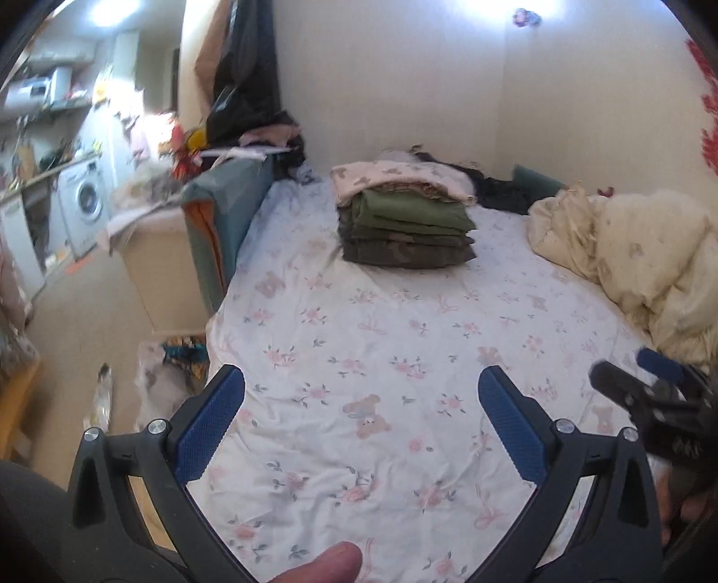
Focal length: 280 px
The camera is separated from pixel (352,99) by 1.330 metres.
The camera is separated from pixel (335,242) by 0.695 metres.
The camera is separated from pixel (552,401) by 0.336 metres.
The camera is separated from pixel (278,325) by 0.450 metres.
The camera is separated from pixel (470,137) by 1.563 metres.
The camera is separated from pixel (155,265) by 0.651 metres.
